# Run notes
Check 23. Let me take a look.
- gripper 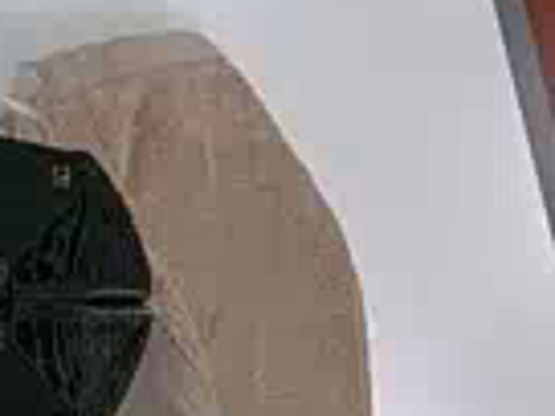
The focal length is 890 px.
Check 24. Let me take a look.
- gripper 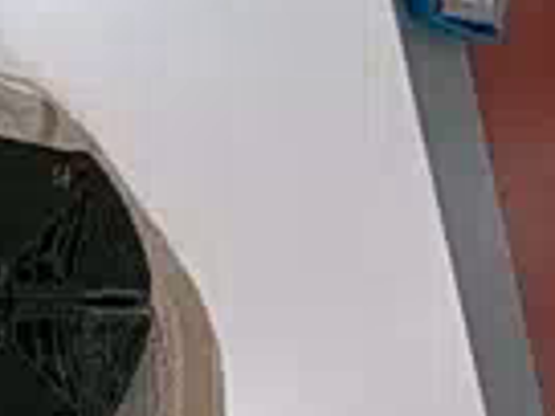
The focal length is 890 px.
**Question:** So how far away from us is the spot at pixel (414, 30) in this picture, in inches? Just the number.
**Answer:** 82.5

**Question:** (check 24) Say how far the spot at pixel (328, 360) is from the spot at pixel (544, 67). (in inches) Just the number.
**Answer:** 89.9

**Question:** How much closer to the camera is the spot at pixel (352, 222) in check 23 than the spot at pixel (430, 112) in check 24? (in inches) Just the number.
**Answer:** 64.1

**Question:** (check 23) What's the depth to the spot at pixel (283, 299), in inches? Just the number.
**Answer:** 17.2

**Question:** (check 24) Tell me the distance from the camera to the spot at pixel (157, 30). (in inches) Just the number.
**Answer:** 17.8

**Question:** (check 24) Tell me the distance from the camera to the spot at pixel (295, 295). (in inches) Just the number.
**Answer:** 19.9

